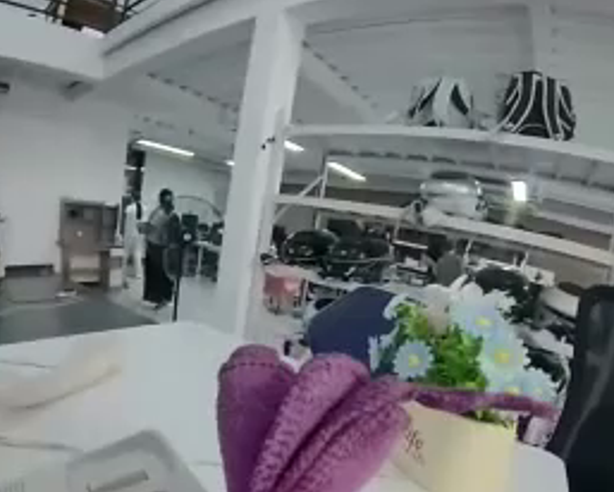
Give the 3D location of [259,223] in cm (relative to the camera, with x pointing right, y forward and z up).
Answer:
(-30.0, 230.9, 14.9)

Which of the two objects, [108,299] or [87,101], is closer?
[108,299]

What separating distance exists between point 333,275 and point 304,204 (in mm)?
474

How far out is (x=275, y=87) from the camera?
229.0cm

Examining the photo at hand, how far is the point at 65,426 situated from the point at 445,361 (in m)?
0.351

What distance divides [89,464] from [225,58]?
3861 mm

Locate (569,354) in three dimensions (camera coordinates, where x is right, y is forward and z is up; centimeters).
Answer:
(111.0, 129.9, -39.3)

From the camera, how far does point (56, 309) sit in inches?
121.95

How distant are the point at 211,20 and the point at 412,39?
148.2 cm

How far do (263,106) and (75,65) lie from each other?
8.577 ft

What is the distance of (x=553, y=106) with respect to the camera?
1509 millimetres

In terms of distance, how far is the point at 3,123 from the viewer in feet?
11.774

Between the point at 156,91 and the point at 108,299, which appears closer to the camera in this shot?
the point at 108,299

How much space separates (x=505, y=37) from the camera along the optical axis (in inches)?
90.95

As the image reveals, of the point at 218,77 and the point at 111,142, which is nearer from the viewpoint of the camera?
the point at 218,77

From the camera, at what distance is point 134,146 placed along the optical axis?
5.057 metres

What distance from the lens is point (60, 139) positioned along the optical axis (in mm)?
4208

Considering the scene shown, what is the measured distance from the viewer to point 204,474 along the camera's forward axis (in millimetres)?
245

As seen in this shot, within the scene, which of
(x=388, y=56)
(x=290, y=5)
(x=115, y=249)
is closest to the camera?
(x=290, y=5)

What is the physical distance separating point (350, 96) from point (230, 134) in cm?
205.9

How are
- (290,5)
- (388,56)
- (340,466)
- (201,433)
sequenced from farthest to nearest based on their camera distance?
(388,56), (290,5), (201,433), (340,466)

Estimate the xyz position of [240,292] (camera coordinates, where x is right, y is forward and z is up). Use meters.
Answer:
(-0.427, 2.268, -0.290)

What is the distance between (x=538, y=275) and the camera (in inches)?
204.72
